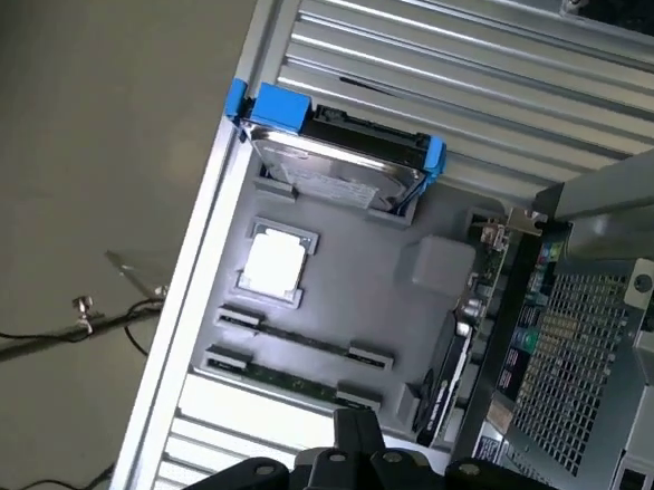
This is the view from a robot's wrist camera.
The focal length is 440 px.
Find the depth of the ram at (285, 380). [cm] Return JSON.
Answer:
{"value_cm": 34.9}
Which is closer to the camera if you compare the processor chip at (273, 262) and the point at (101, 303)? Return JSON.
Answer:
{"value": "processor chip at (273, 262)"}
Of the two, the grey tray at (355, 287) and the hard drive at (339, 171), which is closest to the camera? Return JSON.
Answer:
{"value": "hard drive"}
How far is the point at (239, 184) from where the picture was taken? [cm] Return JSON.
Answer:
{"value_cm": 37.4}
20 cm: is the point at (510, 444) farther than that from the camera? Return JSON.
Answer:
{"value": true}
